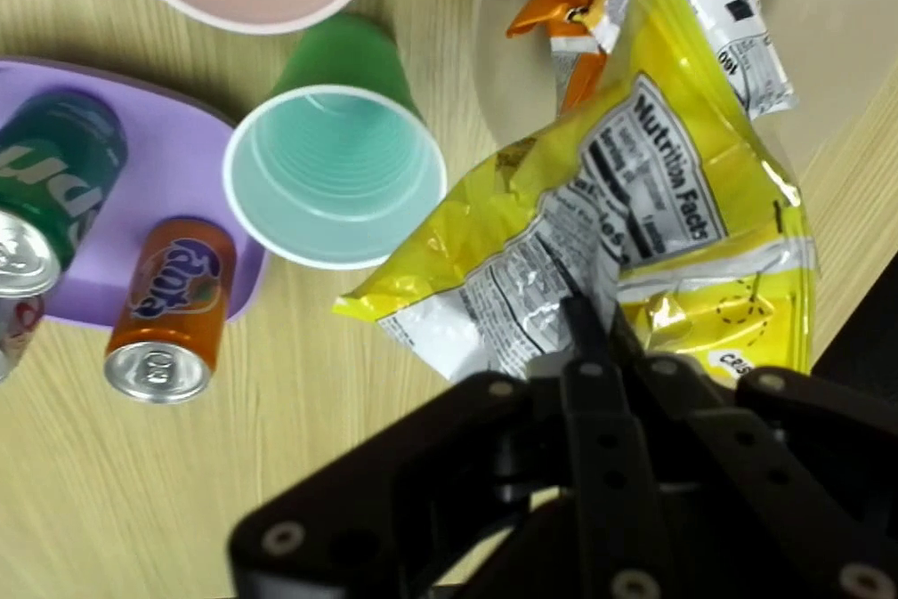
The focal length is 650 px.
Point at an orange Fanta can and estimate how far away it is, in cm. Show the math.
Pixel: (179, 287)
Opposite edges: (145, 401), (209, 221)
Apparent size = sqrt((209 - 145)**2 + (401 - 221)**2) = 191 px
True size ~ 11.9 cm
Depth = focal length * true size / apparent size = 650 * 11.9 / 191 = 40.5 cm
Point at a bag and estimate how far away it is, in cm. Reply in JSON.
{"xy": [671, 172], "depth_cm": 14.9}
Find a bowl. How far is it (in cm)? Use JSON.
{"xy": [859, 74], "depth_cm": 33.3}
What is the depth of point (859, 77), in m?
0.333
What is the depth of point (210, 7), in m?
0.217
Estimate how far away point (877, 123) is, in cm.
41.5
